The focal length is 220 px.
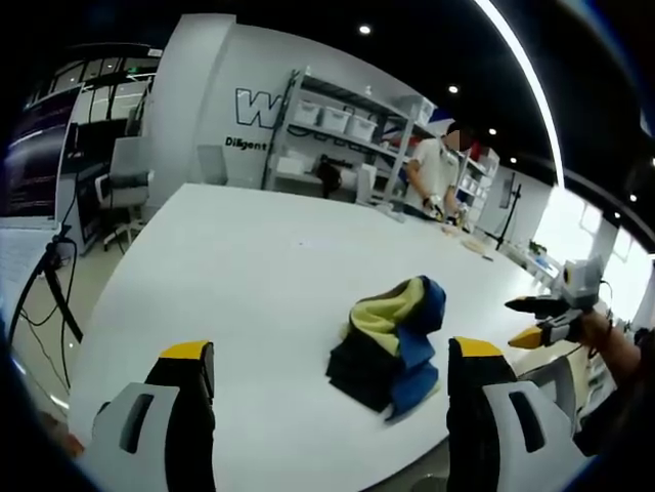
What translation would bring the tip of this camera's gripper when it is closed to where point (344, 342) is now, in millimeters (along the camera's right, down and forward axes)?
(22, 101, 192)

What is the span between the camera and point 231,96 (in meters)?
1.928

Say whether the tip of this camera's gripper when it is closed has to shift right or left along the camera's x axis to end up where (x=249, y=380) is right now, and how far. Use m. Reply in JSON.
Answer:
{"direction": "left", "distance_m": 0.106}

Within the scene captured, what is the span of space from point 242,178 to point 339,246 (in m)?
2.291

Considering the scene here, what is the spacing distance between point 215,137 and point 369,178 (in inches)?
77.33

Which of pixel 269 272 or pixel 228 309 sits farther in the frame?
pixel 269 272

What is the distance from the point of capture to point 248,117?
7.078 feet

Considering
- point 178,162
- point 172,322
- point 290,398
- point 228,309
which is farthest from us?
point 178,162

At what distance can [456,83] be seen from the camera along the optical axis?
2478mm

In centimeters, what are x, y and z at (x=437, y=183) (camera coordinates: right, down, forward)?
(84.3, -49.6, 154.7)

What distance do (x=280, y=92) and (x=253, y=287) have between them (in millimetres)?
2696

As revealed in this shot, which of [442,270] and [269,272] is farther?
[442,270]

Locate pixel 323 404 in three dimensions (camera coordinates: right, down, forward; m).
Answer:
(-0.011, 0.205, 0.228)

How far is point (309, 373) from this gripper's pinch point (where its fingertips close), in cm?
19.6

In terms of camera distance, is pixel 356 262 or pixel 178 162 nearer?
pixel 356 262

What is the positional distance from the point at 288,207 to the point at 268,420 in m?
0.844

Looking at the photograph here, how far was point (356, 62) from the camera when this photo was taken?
2270 mm

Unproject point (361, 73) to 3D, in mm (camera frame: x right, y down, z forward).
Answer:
(429, -2493, 2392)

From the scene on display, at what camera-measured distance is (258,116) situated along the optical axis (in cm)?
220.8

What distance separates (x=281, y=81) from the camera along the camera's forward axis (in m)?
2.086

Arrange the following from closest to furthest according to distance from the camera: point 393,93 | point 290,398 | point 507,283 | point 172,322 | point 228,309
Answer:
1. point 290,398
2. point 172,322
3. point 228,309
4. point 507,283
5. point 393,93

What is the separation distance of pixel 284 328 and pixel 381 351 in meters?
0.159

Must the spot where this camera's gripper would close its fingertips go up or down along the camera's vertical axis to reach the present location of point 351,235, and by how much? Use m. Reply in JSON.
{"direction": "up", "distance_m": 0.092}

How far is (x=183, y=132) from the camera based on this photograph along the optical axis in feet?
5.505

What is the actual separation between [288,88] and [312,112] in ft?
2.274

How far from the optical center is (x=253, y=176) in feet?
8.322

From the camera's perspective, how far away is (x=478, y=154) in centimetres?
387.3
